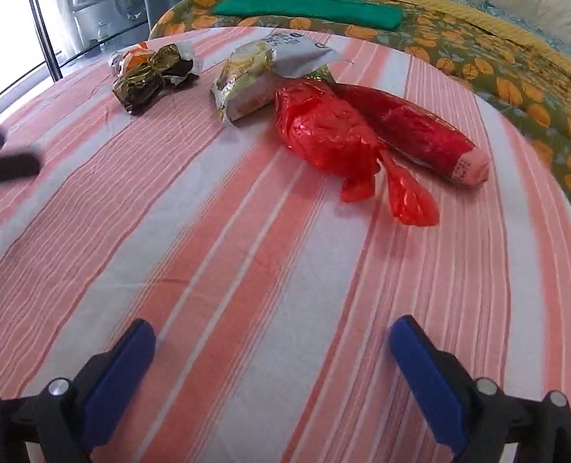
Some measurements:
Question: In terms of distance to the camera, which is greater: the point at column 231, row 148 or the point at column 405, row 318?
Answer: The point at column 231, row 148 is deeper.

Question: In terms of distance to the camera, which is greater: the point at column 420, row 141 or the point at column 261, row 264?
Answer: The point at column 420, row 141 is deeper.

Question: In terms of distance to the camera, which is greater: the point at column 174, row 390 or the point at column 401, row 44?
Answer: The point at column 401, row 44 is deeper.

Question: How far does the point at column 370, row 354 lie from the point of view of this shot in cm?
Answer: Maybe 10.7 centimetres.

